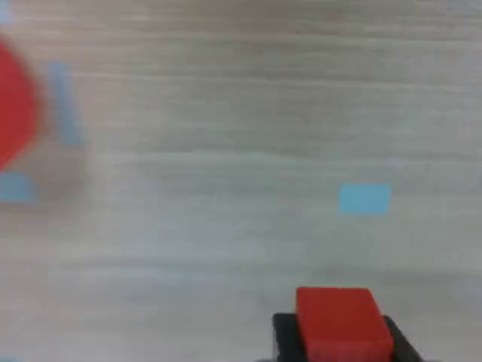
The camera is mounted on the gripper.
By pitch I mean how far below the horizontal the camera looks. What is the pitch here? Approximately 60 deg.
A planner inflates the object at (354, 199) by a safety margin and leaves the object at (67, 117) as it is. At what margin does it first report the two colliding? Approximately 14.1 centimetres.
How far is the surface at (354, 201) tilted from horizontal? Approximately 0 deg.
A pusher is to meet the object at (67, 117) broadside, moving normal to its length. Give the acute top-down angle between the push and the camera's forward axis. Approximately 89 deg.
